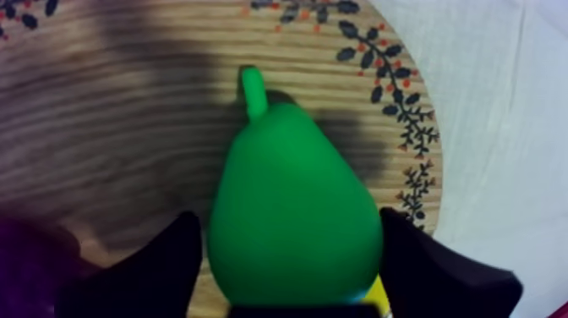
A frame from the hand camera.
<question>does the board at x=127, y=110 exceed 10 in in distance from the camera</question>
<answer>no</answer>
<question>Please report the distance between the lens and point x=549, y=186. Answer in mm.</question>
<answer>Somewhere near 259 mm.</answer>
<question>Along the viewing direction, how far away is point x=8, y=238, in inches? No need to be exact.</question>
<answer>It's about 4 in away.</answer>
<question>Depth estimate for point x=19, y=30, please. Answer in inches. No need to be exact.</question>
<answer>3 in from the camera.</answer>
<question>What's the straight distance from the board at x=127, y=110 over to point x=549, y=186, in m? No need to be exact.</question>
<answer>The distance is about 0.37 m.</answer>
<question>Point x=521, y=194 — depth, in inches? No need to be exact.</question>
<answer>Maybe 9 in.</answer>
